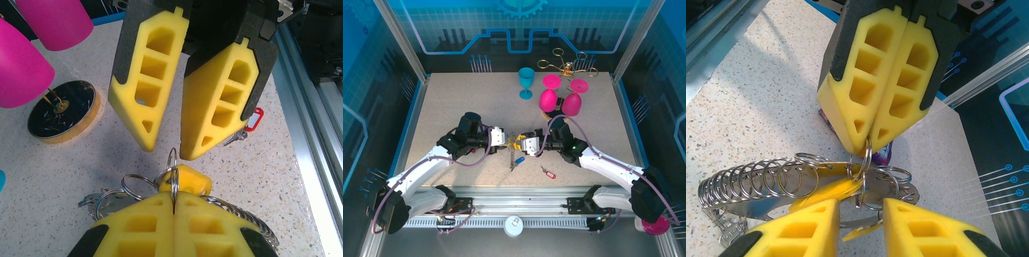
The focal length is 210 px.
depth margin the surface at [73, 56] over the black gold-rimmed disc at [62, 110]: 6.0 inches
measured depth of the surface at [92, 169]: 13.7 inches
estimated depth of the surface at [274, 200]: 10.0 inches
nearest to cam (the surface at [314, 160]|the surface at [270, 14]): the surface at [270, 14]
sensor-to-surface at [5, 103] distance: 9.8 inches
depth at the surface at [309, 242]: 8.8 inches
